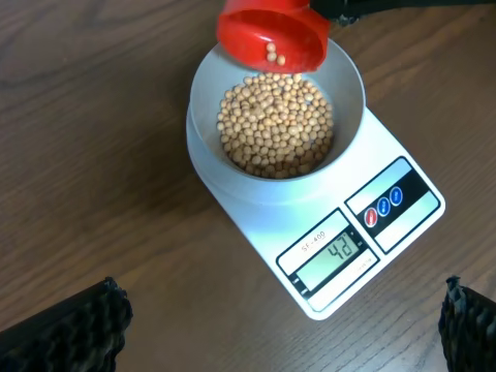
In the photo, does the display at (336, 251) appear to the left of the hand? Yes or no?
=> no
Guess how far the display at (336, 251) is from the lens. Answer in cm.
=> about 27.0 centimeters
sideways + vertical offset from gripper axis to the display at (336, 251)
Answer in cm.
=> 3.9 centimeters right, then 9.4 centimeters down
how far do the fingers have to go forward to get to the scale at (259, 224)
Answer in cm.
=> about 15.6 centimeters
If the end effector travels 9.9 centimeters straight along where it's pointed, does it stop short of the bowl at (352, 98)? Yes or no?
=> yes
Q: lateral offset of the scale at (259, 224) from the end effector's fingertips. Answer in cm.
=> 2.2 centimeters left
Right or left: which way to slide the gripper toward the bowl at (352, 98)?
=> right
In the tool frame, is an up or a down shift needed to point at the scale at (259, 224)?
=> down
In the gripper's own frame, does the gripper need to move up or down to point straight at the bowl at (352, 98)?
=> up
